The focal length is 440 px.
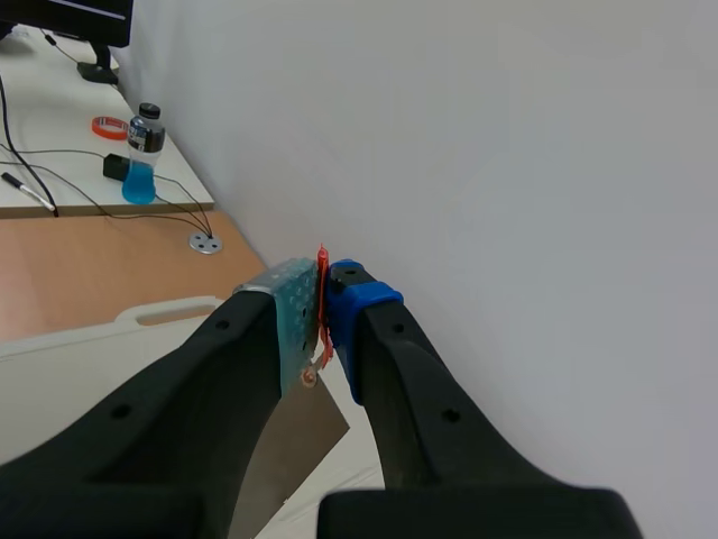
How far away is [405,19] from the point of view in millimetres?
647

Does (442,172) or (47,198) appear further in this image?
(47,198)

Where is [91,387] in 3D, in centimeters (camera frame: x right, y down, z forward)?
(-26.8, 11.8, 42.4)

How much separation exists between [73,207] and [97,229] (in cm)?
7.5

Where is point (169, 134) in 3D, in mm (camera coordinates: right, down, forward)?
(-575, -391, 1283)

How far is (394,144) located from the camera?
2.300 ft

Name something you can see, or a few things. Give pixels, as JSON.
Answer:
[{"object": "thin orange handle", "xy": [323, 295]}]

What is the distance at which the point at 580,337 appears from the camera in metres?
0.54

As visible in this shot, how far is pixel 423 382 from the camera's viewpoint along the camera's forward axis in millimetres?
73

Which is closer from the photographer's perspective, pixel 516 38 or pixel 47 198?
pixel 516 38

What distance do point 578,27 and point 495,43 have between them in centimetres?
10.3

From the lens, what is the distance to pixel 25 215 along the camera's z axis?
0.85 metres

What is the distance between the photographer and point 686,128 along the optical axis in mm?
435

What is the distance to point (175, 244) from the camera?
95.7cm

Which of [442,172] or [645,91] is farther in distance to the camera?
[442,172]

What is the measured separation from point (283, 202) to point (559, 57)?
1.955 feet

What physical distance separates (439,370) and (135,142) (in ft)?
3.32

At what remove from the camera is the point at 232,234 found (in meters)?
1.06
